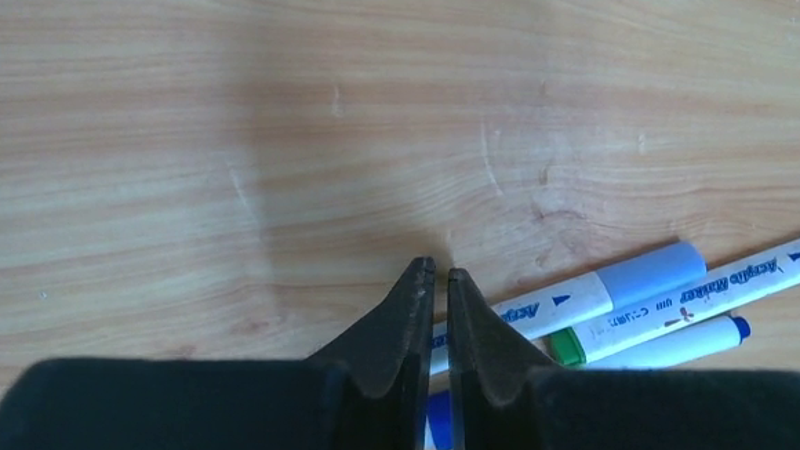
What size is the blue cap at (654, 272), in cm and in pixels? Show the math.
Real size ≈ 3.0 cm
Edges: (608, 289), (701, 256)
Apparent size = √((701 − 608)² + (289 − 256)²) = 99 px
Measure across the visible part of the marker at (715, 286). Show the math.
Real size ≈ 1.2 cm
Edges: (710, 272), (725, 311)
Apparent size = √((725 − 710)² + (311 − 272)²) = 42 px
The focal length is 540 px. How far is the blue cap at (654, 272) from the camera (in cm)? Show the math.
Depth = focal length × real size / apparent size = 540 × 3.0 / 99 = 16.4 cm
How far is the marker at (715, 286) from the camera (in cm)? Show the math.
Depth = focal length × real size / apparent size = 540 × 1.2 / 42 = 15.4 cm
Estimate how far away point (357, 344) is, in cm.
8.6
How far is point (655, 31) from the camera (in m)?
0.14
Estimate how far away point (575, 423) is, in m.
0.03
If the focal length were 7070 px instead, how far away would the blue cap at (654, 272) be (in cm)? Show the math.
Depth = focal length × real size / apparent size = 7070 × 3.0 / 99 = 214.2 cm
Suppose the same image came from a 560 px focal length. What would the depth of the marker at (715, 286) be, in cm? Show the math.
Depth = focal length × real size / apparent size = 560 × 1.2 / 42 = 16.0 cm
